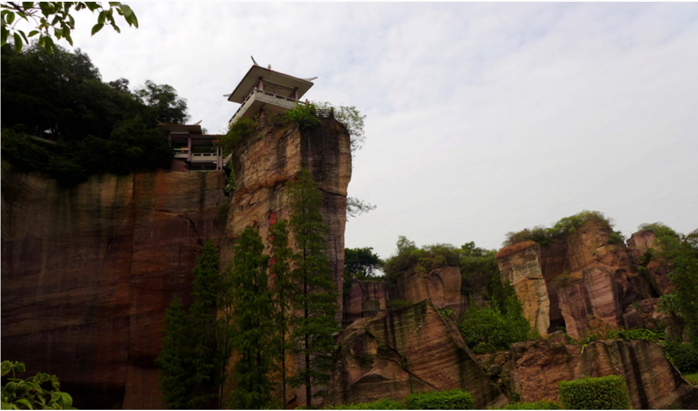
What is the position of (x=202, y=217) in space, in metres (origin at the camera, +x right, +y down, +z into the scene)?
(-6.55, 0.53, 22.81)

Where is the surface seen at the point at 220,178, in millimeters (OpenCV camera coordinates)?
(-6026, -1284, 23891)

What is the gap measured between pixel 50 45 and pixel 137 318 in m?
18.9

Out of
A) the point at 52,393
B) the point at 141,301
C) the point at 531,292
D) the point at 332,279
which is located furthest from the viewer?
the point at 531,292

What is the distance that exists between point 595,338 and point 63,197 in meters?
20.7

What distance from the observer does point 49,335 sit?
19.5m

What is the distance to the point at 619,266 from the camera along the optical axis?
97.2ft

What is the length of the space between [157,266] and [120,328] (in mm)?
2797

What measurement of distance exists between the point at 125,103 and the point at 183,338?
47.3ft

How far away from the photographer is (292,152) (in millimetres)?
19188

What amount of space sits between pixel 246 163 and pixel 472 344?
11680 mm

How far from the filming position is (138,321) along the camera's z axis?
2011 cm

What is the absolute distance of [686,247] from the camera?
20875 mm

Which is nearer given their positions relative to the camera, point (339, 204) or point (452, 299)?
point (339, 204)

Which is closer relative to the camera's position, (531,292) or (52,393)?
(52,393)

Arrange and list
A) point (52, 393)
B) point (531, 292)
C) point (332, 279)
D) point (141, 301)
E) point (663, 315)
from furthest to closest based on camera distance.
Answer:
point (531, 292)
point (663, 315)
point (141, 301)
point (332, 279)
point (52, 393)

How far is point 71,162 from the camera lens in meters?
21.7

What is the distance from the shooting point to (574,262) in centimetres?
3222

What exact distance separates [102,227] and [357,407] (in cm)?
1544

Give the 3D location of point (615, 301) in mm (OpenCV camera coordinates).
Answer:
(14745, 5302, 28156)

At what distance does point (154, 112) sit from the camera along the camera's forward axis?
26.0 meters

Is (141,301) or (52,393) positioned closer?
(52,393)

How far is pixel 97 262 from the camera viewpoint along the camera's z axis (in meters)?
21.1
